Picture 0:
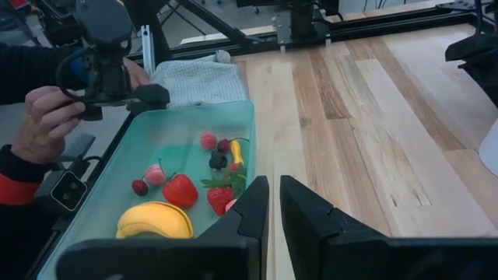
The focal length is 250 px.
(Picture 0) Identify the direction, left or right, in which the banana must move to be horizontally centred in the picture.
Right
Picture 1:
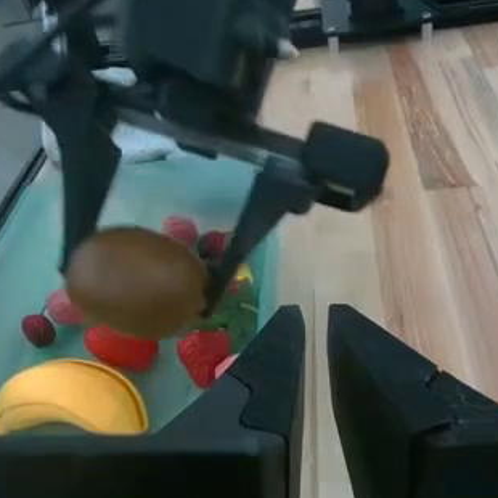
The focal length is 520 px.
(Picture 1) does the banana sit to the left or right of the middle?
Left
